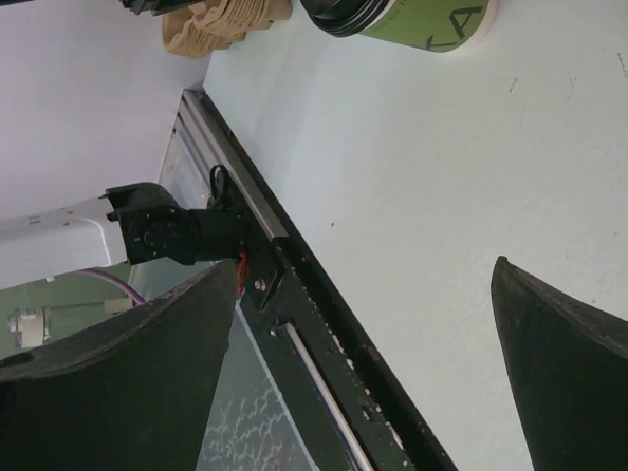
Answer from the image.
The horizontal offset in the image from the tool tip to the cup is 29 mm to the right.
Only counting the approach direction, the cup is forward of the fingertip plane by 178 mm.
